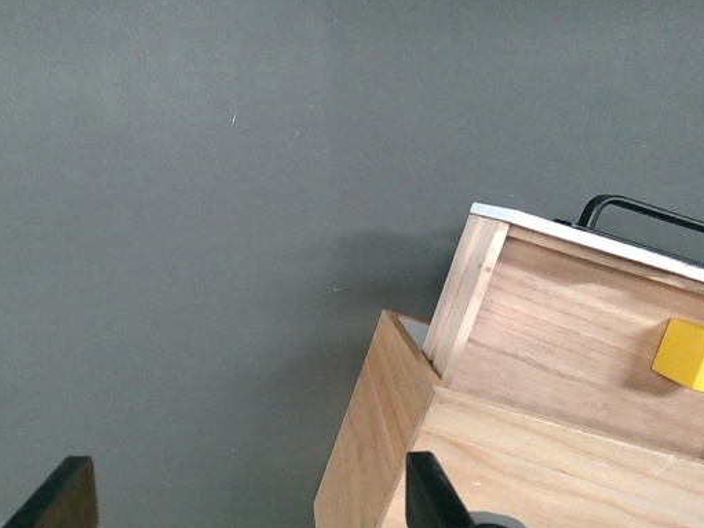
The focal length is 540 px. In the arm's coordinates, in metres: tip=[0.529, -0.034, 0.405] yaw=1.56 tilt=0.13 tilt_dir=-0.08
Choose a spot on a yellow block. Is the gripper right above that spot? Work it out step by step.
Yellow block: pixel (690, 350)
Spot straight below the gripper: (280, 261)
Gap right in the picture ~ 0.328 m
Gap up in the picture ~ -0.050 m
Picture right, in the arm's axes = (cos(yaw), sin(yaw)) = (cos(1.56), sin(1.56)) = (0.011, 1.000)
Picture up, in the arm's axes = (-sin(yaw), cos(yaw)) = (-1.000, 0.011)
Move = gap right * picture right + gap up * picture up = 0.328 * (0.011, 1.000) + (-0.050) * (-1.000, 0.011) = (0.054, 0.327) m
New position = tip + move = (0.529, -0.034) + (0.054, 0.327) = (0.583, 0.293) m
Length of the move = sqrt(0.054**2 + 0.327**2) = 0.331 m
Lined up (within 0.02 m)? 0.331 >= 0.02, so no
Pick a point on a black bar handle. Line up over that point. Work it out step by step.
Black bar handle: pixel (593, 208)
Spot straight below the gripper: (280, 261)
Gap right in the picture ~ 0.241 m
Gap up in the picture ~ 0.063 m
Picture right, in the arm's axes = (cos(yaw), sin(yaw)) = (cos(1.56), sin(1.56)) = (0.011, 1.000)
Picture up, in the arm's axes = (-sin(yaw), cos(yaw)) = (-1.000, 0.011)
Move = gap right * picture right + gap up * picture up = 0.241 * (0.011, 1.000) + 0.063 * (-1.000, 0.011) = (-0.060, 0.242) m
New position = tip + move = (0.529, -0.034) + (-0.060, 0.242) = (0.469, 0.208) m
Length of the move = sqrt((-0.060)**2 + 0.242**2) = 0.249 m
Lined up already (within 0.02 m)? 0.249 >= 0.02, so no
